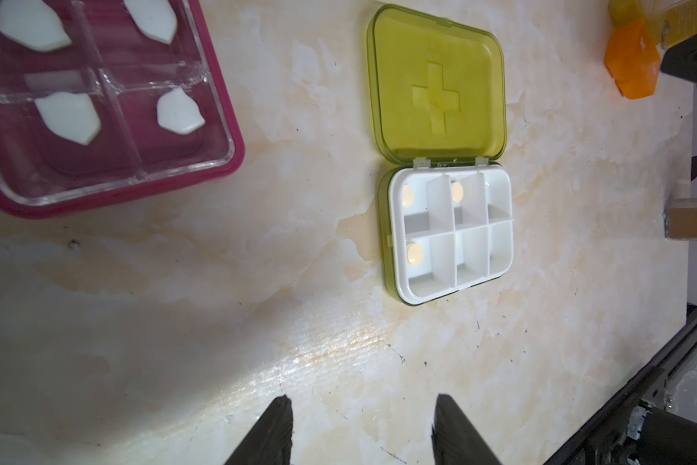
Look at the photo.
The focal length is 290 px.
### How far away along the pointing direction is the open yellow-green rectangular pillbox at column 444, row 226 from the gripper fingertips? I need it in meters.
0.088 metres

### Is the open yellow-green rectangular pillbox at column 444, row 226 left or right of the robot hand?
right

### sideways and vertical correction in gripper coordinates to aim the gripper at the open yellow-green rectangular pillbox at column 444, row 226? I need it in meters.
right 0.048 metres; up 0.027 metres

